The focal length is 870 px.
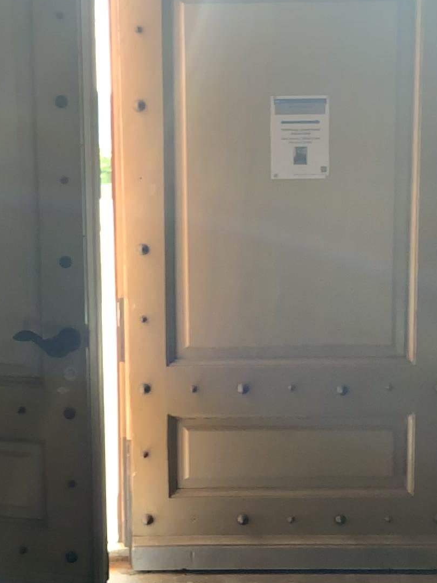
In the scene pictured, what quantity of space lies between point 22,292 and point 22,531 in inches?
33.3

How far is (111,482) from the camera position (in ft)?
11.1

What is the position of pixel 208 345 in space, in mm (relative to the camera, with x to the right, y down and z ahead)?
(-37, 200, 3233)

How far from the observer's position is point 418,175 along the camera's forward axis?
310 centimetres

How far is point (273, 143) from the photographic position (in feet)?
10.2

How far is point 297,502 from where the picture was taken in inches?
130

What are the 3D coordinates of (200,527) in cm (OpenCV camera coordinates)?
(-7, 89, 332)

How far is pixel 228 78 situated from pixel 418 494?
1.70 m

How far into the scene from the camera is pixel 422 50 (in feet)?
9.93

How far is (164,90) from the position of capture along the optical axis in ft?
10.1

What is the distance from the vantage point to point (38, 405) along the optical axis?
2.95 meters

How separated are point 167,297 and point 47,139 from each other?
754 mm

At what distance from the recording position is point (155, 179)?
10.3ft

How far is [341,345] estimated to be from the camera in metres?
3.22

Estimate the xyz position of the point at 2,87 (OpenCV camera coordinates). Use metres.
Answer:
(-0.71, -0.68, 2.83)
